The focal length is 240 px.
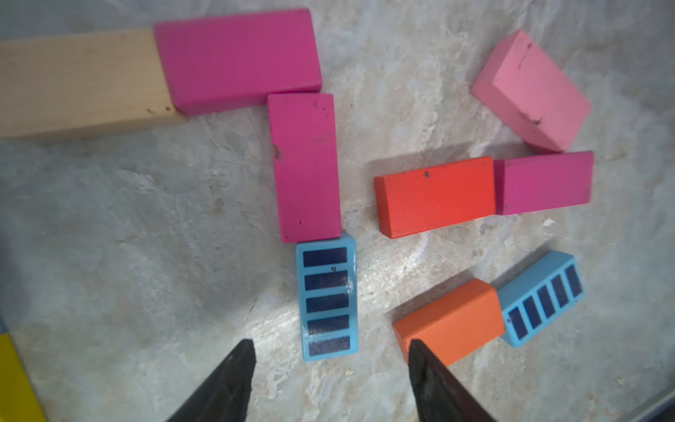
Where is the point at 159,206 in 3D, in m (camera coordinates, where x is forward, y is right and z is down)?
(0.110, -0.081, -0.004)

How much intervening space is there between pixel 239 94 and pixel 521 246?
18.3 cm

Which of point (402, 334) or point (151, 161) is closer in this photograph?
point (151, 161)

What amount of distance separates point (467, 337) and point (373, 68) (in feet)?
0.485

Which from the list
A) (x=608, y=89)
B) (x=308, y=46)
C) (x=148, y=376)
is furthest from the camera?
(x=608, y=89)

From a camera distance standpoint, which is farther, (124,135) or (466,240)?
(466,240)

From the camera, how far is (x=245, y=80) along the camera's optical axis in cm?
9.7

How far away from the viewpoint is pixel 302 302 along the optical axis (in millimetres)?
113

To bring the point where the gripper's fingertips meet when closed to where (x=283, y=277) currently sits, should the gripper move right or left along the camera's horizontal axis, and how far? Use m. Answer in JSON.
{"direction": "left", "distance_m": 0.026}

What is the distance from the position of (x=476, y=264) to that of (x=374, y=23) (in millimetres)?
141

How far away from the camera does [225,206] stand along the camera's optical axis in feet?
0.378

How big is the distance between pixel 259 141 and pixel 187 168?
0.035m

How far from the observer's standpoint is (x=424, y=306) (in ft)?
0.467

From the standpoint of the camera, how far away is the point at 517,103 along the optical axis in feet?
0.394

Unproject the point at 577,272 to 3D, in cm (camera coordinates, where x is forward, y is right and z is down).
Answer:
(14.6, 15.2, 3.3)

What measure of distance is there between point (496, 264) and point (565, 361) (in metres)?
0.101

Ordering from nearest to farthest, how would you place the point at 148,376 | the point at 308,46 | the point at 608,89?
the point at 308,46
the point at 148,376
the point at 608,89

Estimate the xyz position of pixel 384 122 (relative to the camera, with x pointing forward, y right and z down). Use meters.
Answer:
(0.125, 0.028, -0.046)

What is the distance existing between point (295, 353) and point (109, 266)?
10.0 cm

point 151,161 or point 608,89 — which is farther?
point 608,89

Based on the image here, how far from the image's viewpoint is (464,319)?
0.133m

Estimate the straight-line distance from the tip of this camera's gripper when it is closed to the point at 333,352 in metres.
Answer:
0.029

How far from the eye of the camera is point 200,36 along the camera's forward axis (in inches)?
3.62

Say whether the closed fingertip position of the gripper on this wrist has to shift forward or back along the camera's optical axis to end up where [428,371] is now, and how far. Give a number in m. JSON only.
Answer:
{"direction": "back", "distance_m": 0.020}

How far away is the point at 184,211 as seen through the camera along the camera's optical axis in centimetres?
11.3

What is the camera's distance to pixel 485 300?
13.4cm

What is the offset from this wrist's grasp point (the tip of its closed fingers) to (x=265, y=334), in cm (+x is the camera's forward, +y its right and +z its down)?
(3.2, -3.6, 1.0)
